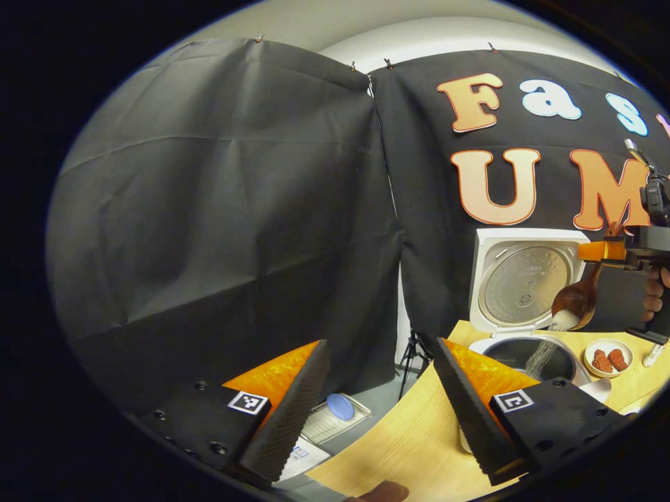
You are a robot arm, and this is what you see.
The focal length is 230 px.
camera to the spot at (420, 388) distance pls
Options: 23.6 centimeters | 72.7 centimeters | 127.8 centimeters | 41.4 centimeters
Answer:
41.4 centimeters
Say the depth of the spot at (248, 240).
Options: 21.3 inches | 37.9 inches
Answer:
21.3 inches
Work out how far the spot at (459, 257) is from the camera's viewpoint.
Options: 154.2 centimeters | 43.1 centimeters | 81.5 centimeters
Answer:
81.5 centimeters
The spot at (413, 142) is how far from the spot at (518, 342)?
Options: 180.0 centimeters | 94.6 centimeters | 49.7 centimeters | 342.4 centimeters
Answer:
94.6 centimeters
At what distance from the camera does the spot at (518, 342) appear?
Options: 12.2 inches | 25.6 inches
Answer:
12.2 inches
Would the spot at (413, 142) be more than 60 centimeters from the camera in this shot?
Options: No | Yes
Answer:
Yes
